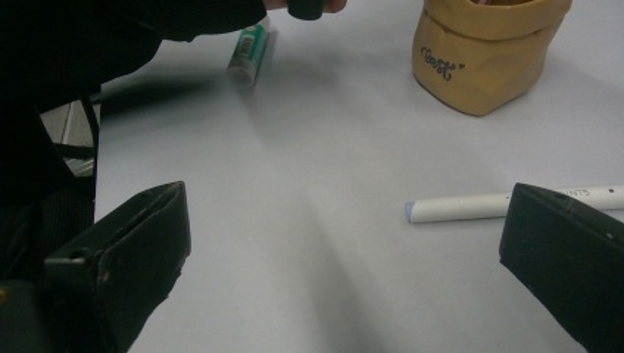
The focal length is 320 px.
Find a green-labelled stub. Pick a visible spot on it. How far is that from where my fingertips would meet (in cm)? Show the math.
Where the fingertips would meet: pixel (336, 194), depth ≈ 11.2 cm
Green-labelled stub: pixel (249, 52), depth ≈ 28.3 cm
Forward = object depth - fingertip depth = 28.3 - 11.2 = 17.1 cm
Right of the fingertips ≈ -6.4 cm
Down from the fingertips ≈ -11.7 cm
Distance = sqrt(forward^2 + right^2 + down^2) = sqrt(17.1^2 + (-6.4)^2 + (-11.7)^2) = 21.7 cm
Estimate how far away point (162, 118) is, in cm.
28.7
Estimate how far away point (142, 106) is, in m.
0.30
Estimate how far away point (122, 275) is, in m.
0.06
